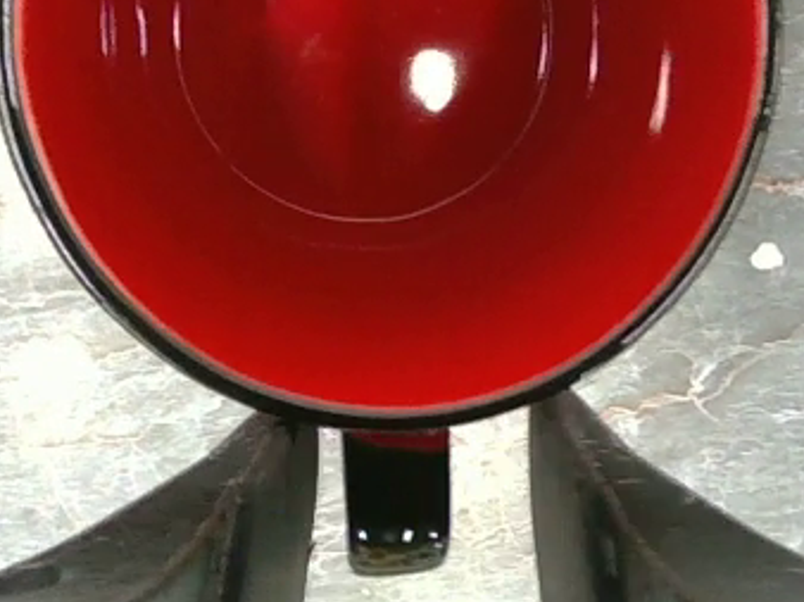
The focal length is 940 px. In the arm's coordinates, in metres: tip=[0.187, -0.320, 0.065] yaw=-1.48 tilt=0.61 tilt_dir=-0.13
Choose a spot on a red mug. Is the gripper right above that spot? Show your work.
Red mug: pixel (384, 10)
Where the gripper would land: (420, 411)
Gap right in the image ≈ 0.000 m
Gap up in the image ≈ 0.062 m
Image right, in the arm's axes = (cos(yaw), sin(yaw)) = (cos(-1.48), sin(-1.48)) = (0.091, -0.996)
Image up, in the arm's axes = (-sin(yaw), cos(yaw)) = (0.996, 0.091)
Move = gap right × image right + gap up × image up = 0.000 × (0.091, -0.996) + 0.062 × (0.996, 0.091) = (0.062, 0.006) m
Target = tip + move = (0.187, -0.320) + (0.062, 0.006) = (0.249, -0.314) m
Length of the move = √(0.062² + 0.006²) = 0.062 m
Lined up (within 0.02 m)? 0.062 ≥ 0.02, so no
